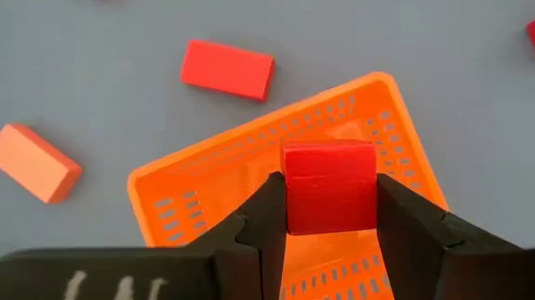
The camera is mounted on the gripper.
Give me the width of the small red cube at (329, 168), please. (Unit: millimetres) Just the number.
28

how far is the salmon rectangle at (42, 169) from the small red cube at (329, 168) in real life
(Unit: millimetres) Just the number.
222

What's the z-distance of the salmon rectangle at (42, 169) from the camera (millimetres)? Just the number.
209

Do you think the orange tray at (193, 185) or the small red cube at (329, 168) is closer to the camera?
small red cube

